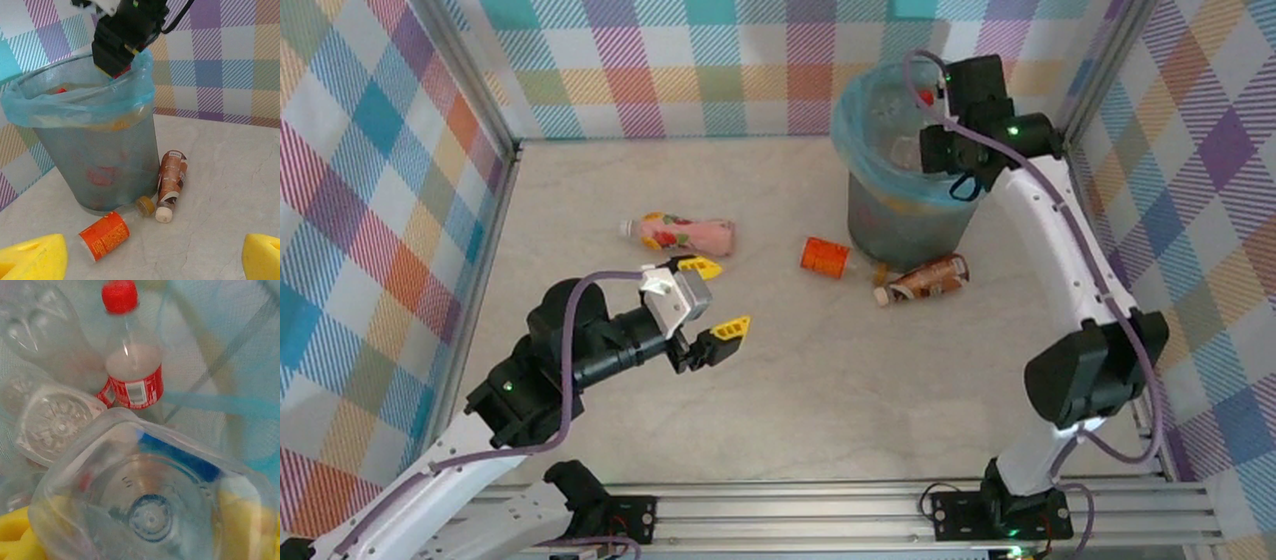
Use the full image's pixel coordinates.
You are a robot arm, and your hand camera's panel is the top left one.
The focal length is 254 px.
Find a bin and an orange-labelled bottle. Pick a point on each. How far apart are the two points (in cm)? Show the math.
Bin: at (92, 144), depth: about 41.1 cm
Orange-labelled bottle: at (105, 235), depth: about 43.7 cm
Offset across the image: about 15.7 cm
Depth offset = 43.7 - 41.1 = 2.6 cm
Straight-line distance = sqrt(offset across the image^2 + depth offset^2) = sqrt(15.7^2 + 2.6^2) = 15.9 cm
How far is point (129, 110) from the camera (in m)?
0.407
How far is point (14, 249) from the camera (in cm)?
7.7
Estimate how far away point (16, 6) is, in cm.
60.0
